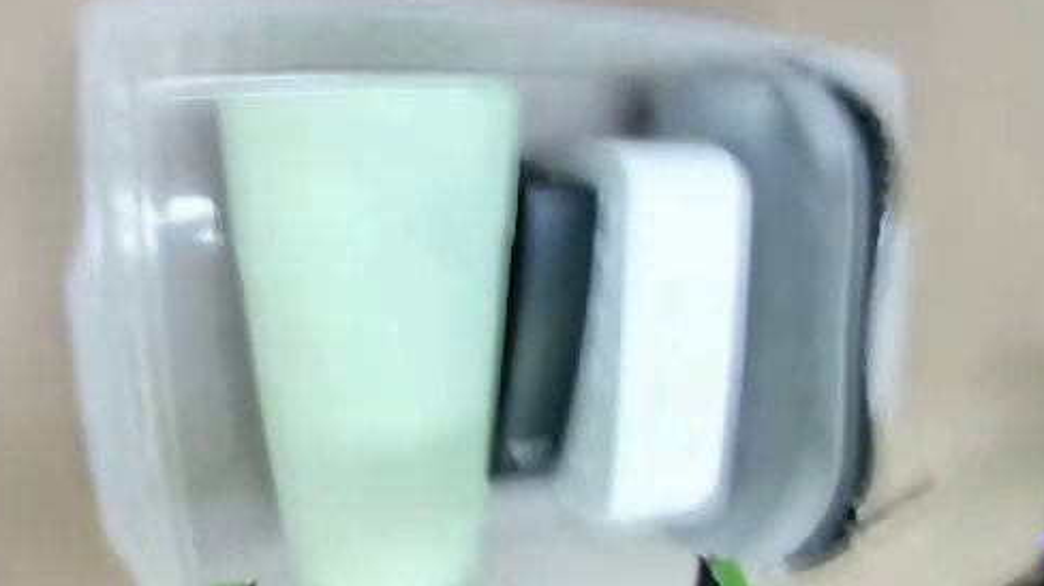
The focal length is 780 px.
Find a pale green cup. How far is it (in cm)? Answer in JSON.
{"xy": [369, 187], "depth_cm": 21.0}
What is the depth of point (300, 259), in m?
0.216
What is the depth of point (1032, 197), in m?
0.446
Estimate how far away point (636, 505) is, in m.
0.268
